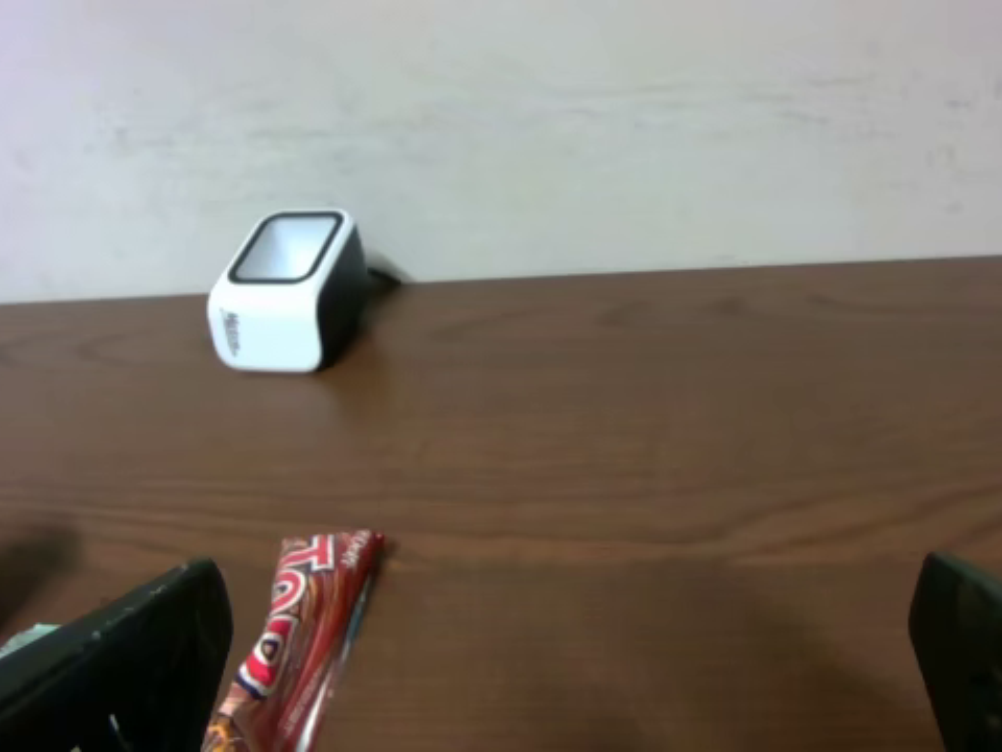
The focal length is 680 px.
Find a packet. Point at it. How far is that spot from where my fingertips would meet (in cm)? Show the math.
Where the fingertips would meet: pixel (560, 622), depth ≈ 9.5 cm
Packet: pixel (314, 648), depth ≈ 27.7 cm
Ahead = object depth - fingertip depth = 27.7 - 9.5 = 18.2 cm
Right of the fingertips ≈ -10.1 cm
Down from the fingertips ≈ 7.8 cm
Total distance = √(ahead² + right² + down²) = √(18.2² + (-10.1)² + 7.8²) = 22.2 cm
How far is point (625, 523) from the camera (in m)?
0.337
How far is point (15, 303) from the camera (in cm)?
65.3
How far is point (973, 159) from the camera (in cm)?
54.0
